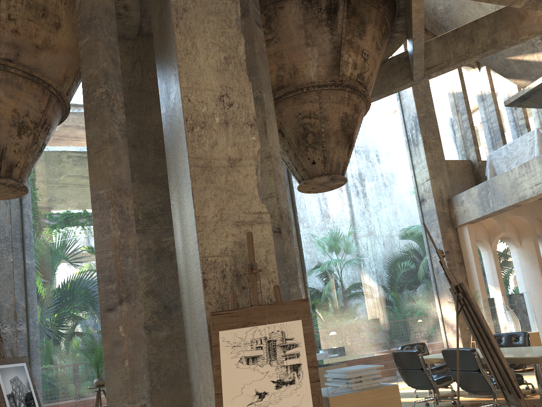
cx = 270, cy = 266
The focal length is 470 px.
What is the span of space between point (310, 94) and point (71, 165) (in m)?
38.7

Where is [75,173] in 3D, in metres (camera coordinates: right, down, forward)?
(-17.76, -8.50, 42.37)

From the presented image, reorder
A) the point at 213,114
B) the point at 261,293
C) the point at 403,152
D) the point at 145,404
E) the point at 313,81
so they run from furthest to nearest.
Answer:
the point at 403,152, the point at 313,81, the point at 145,404, the point at 213,114, the point at 261,293

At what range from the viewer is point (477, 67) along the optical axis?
12.6 meters

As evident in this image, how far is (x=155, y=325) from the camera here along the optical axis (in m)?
7.12

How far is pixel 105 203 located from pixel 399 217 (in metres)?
52.9

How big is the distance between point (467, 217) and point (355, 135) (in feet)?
14.8

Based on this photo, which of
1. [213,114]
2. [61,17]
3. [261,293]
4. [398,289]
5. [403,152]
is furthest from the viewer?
[403,152]

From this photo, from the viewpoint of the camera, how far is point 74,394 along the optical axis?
33532 mm

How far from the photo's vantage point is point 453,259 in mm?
10919

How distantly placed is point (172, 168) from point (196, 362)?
185 centimetres

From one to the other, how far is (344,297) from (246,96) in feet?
147

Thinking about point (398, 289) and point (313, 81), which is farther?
point (398, 289)

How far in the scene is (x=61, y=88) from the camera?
6.18 meters

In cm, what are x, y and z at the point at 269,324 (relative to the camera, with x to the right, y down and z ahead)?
(-1, 39, 318)

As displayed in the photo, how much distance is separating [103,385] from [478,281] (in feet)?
27.2

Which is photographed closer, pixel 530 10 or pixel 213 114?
pixel 213 114

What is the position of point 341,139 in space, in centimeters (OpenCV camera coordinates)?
(110, -197, 722)

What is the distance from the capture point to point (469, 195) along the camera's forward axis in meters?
10.5

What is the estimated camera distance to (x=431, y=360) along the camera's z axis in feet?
23.1

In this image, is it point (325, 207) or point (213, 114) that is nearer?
point (213, 114)

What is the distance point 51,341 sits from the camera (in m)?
34.9

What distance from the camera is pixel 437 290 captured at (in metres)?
11.2
